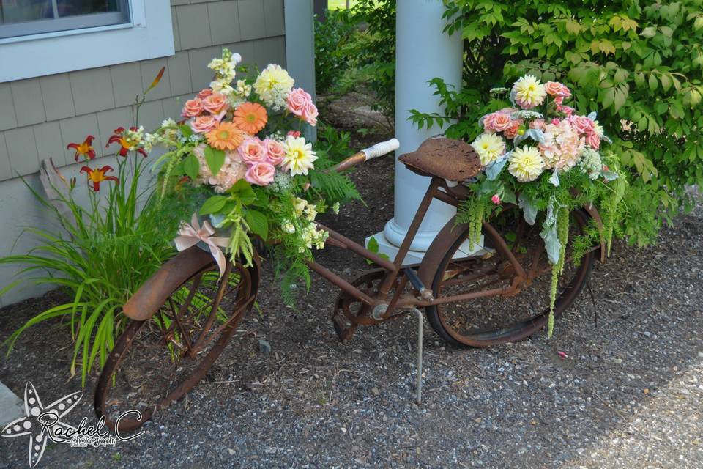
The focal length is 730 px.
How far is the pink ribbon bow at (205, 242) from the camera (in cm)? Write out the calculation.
Endpoints: (174, 238), (226, 270)
Actual size ~ 20.2 cm
Apparent size = sqrt((226 - 174)**2 + (270 - 238)**2) = 61 px
Depth = focal length * actual size / apparent size = 730 * 20.2 / 61 = 241.7 cm
